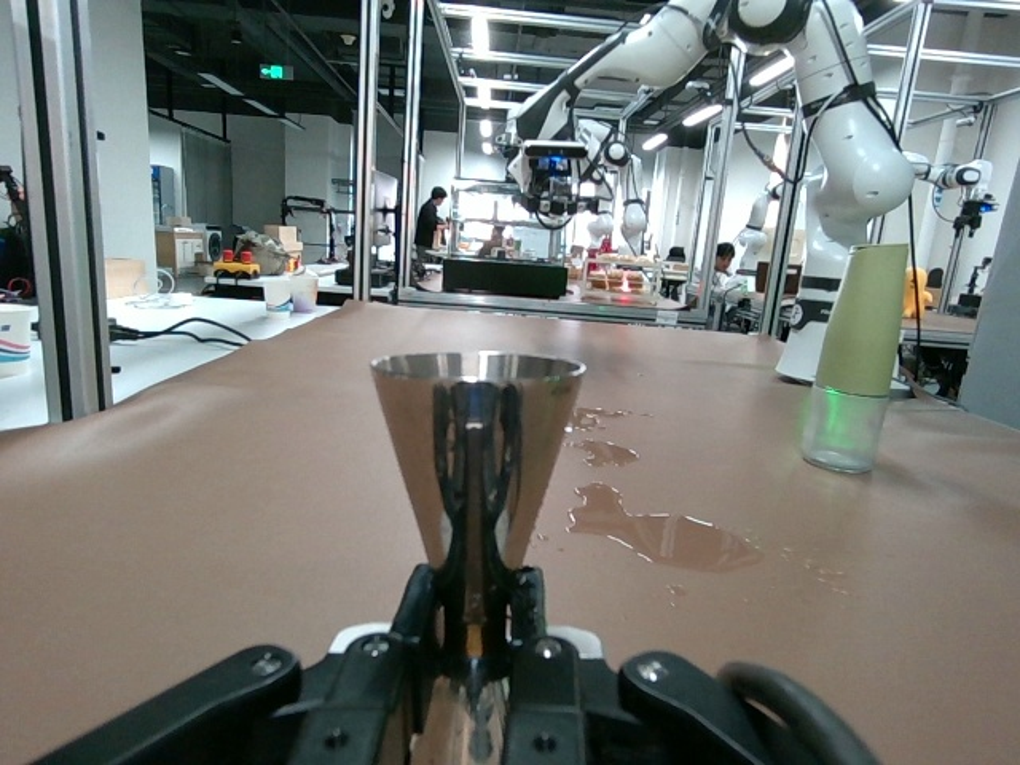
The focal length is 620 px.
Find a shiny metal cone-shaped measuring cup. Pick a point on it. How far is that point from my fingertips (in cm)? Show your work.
Where the fingertips would meet: pixel (476, 622), depth ≈ 16.4 cm
Shiny metal cone-shaped measuring cup: pixel (475, 421), depth ≈ 11.5 cm
Ahead = object depth - fingertip depth = 11.5 - 16.4 = -4.9 cm
Right of the fingertips ≈ 0.3 cm
Down from the fingertips ≈ -5.6 cm
Straight-line distance = √(ahead² + right² + down²) = √((-4.9)² + 0.3² + (-5.6)²) = 7.4 cm
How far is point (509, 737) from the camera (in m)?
0.09
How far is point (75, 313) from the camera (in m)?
0.55
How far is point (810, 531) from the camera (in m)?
0.49
